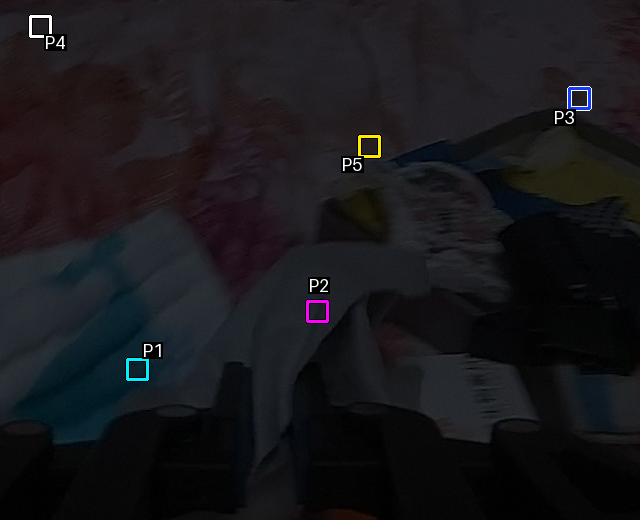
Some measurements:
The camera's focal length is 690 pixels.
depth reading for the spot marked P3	49.5 centimeters
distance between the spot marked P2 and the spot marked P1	5.4 centimeters
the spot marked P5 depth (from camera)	43.4 centimeters
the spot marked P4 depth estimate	30.9 centimeters
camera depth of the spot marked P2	15.2 centimeters
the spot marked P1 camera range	17.4 centimeters
